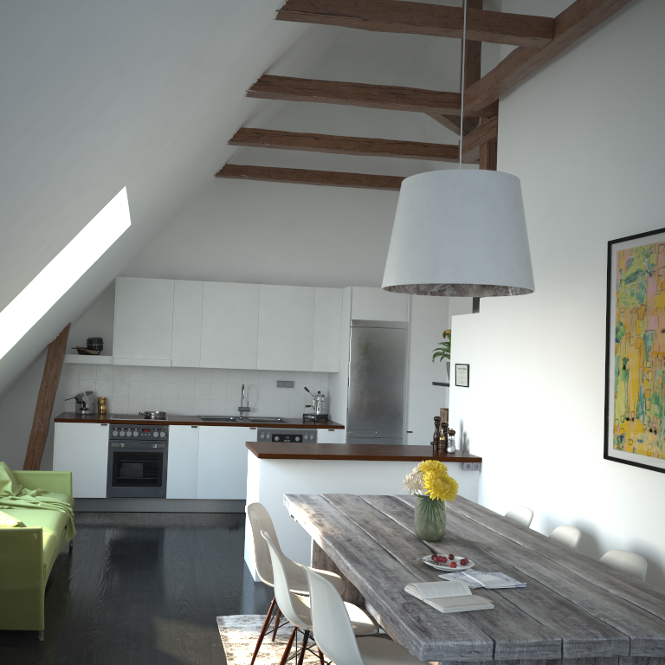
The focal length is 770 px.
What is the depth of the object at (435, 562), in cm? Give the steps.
Opposite edges: (415, 559), (460, 563)
Actual span ≈ 18.5 cm
Apparent span = √((460 - 415)² + (563 - 559)²) = 45 px
Distance from the camera = focal length · actual span / apparent span = 770 · 18.5 / 45 = 316.6 cm
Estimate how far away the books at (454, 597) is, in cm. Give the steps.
Opposite edges: (404, 588), (493, 607)
Actual span ≈ 32.1 cm
Apparent span = √((493 - 404)² + (607 - 588)²) = 91 px
Distance from the camera = focal length · actual span / apparent span = 770 · 32.1 / 91 = 271.6 cm
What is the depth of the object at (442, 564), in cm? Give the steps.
Opposite edges: (430, 564), (458, 564)
Actual span ≈ 11.3 cm
Apparent span = 458 - 430 = 28 px
Distance from the camera = focal length · actual span / apparent span = 770 · 11.3 / 28 = 310.8 cm
